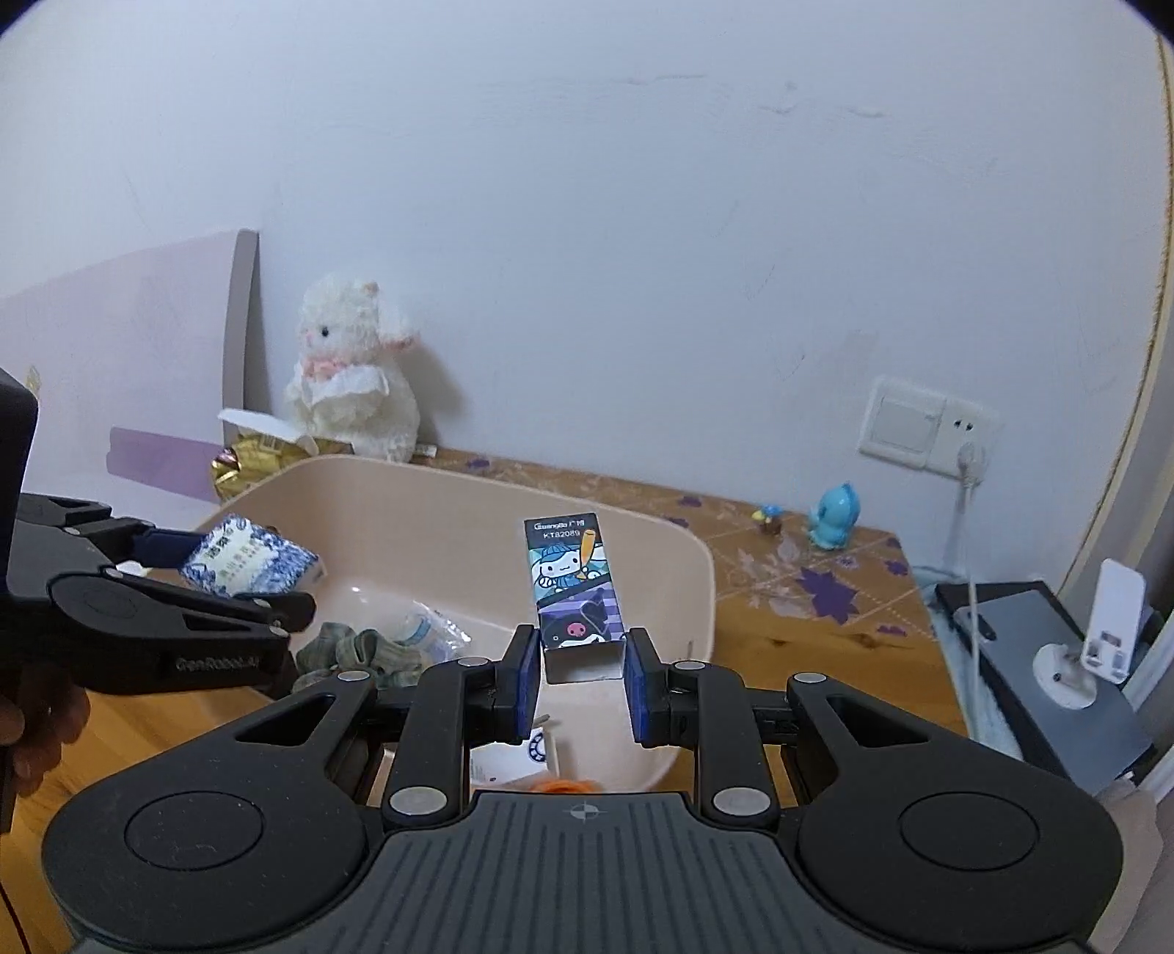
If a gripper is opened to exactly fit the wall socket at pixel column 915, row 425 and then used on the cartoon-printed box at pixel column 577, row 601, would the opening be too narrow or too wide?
Too wide
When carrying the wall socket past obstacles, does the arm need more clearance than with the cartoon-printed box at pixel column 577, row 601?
Yes
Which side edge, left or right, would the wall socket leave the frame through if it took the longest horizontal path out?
Left
